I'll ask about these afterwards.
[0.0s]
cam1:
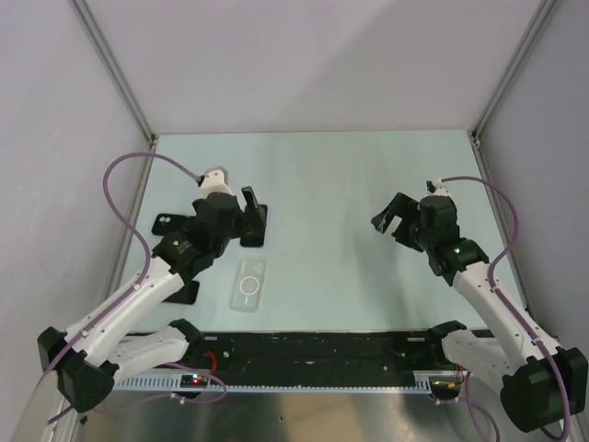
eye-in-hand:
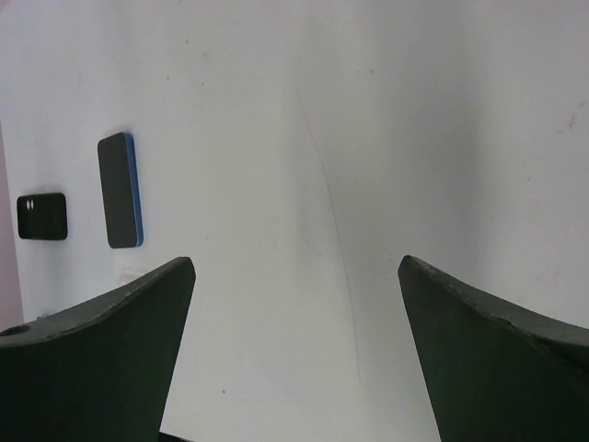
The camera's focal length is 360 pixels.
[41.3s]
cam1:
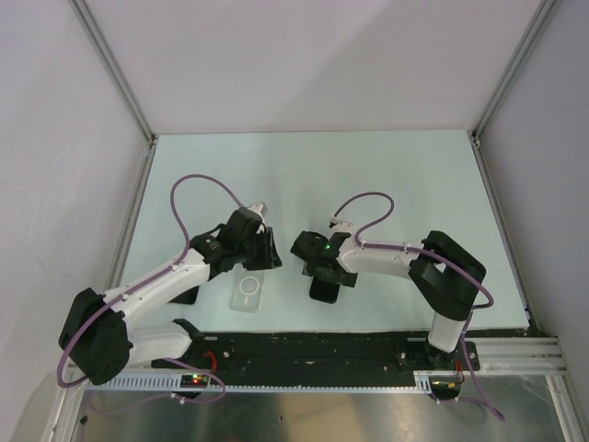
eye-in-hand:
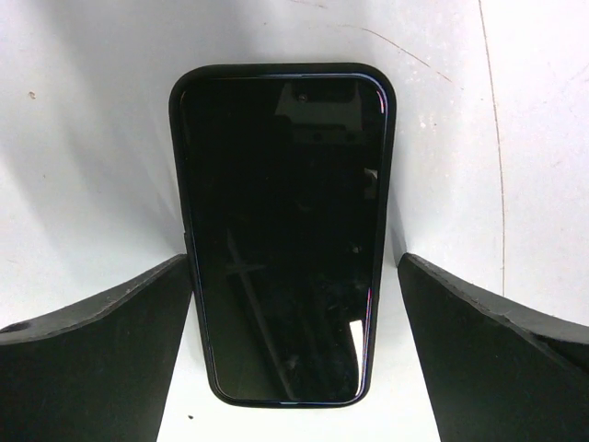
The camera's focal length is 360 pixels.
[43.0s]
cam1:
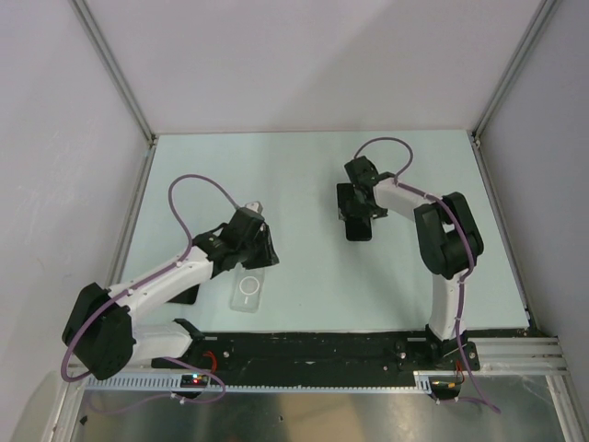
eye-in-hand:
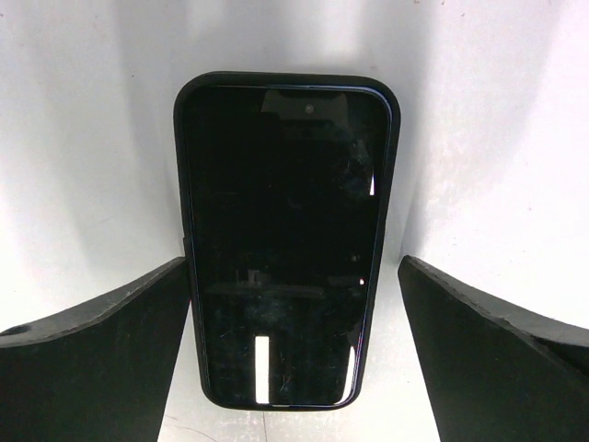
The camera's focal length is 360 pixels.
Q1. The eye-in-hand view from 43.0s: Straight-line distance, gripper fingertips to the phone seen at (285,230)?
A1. The phone seen at (285,230) is 1.7 centimeters away.

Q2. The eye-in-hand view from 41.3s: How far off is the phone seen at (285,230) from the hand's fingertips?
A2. About 1.7 centimeters.

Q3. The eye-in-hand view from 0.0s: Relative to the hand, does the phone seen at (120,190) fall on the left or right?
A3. Looks like left.

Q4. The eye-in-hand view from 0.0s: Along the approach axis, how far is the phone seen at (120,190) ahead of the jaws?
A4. Around 24.4 centimeters forward.

